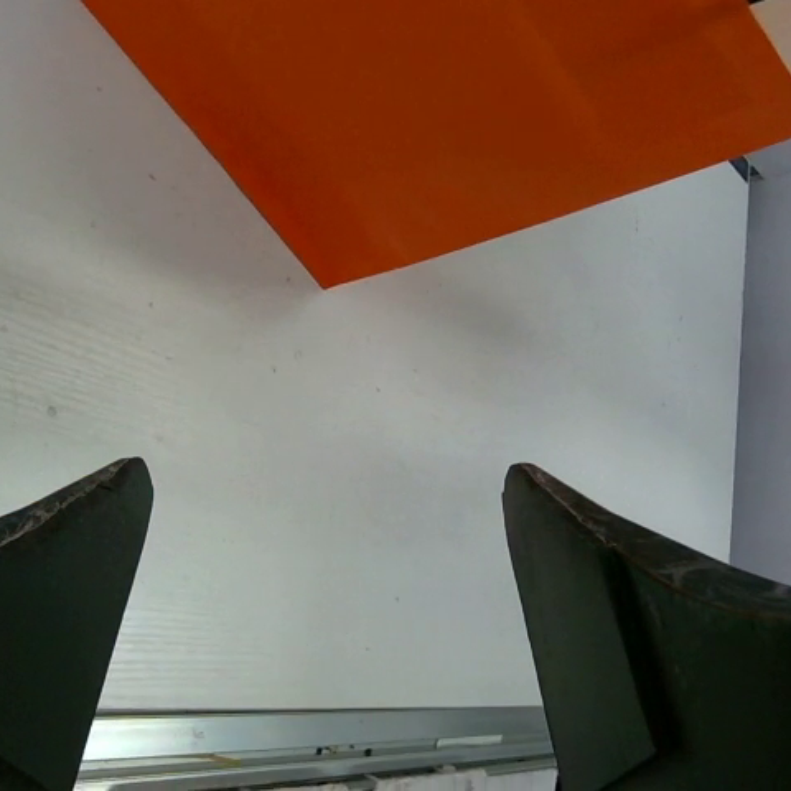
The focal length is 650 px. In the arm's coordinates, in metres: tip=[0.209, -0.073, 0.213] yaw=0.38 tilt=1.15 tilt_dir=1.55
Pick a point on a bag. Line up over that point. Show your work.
Bag: pixel (491, 116)
Going straight down, the gripper lands at: (54, 471)
Error right in the image ≈ 0.101 m
Error up in the image ≈ 0.137 m
Image right, in the arm's axes = (cos(yaw), sin(yaw)) = (cos(0.38), sin(0.38)) = (0.929, 0.371)
Image up, in the arm's axes = (-sin(yaw), cos(yaw)) = (-0.371, 0.929)
Move = error right × image right + error up × image up = 0.101 × (0.929, 0.371) + 0.137 × (-0.371, 0.929) = (0.043, 0.165) m
Target = tip + move = (0.209, -0.073) + (0.043, 0.165) = (0.252, 0.092) m
Length of the move = √(0.043² + 0.165²) = 0.171 m
Lined up to begin with (within 0.02 m)? 0.171 ≥ 0.02, so no
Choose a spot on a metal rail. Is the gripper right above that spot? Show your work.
Metal rail: pixel (327, 734)
Going straight down, the gripper lands at: (54, 471)
Error right in the image ≈ 0.164 m
Error up in the image ≈ -0.157 m
Image right, in the arm's axes = (cos(yaw), sin(yaw)) = (cos(0.38), sin(0.38)) = (0.929, 0.371)
Image up, in the arm's axes = (-sin(yaw), cos(yaw)) = (-0.371, 0.929)
Move = error right × image right + error up × image up = 0.164 × (0.929, 0.371) + (-0.157) × (-0.371, 0.929) = (0.211, -0.085) m
Target = tip + move = (0.209, -0.073) + (0.211, -0.085) = (0.420, -0.158) m
Length of the move = √(0.211² + (-0.085)²) = 0.227 m
Lined up (within 0.02 m)? 0.227 ≥ 0.02, so no
